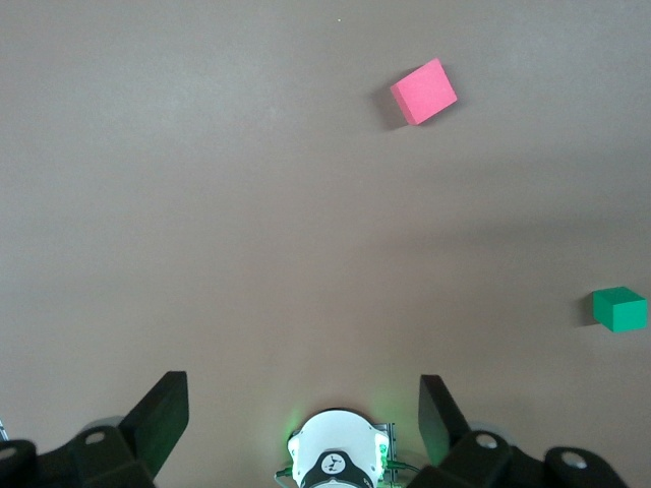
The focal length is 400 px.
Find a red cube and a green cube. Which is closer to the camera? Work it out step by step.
Red cube: at (424, 90), depth ≈ 50.2 cm
Green cube: at (619, 308), depth ≈ 59.7 cm
Depths: 50.2 < 59.7
Closer: red cube
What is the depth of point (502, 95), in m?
0.56
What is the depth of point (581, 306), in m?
0.65
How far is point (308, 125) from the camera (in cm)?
57.6
